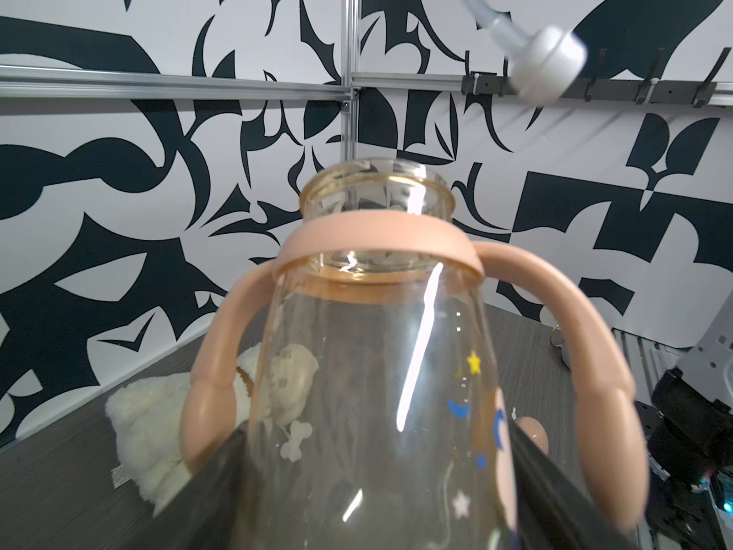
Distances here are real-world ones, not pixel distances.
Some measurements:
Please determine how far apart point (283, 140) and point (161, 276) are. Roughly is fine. Roughly 363 mm.
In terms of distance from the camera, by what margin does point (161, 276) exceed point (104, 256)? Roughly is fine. Roughly 76 mm.
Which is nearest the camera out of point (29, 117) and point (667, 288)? Point (29, 117).
